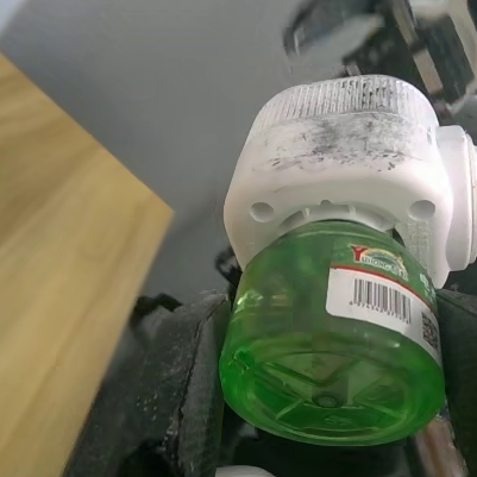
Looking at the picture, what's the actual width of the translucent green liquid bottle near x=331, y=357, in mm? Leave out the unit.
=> 37
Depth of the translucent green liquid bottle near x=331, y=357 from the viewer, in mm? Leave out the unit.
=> 77
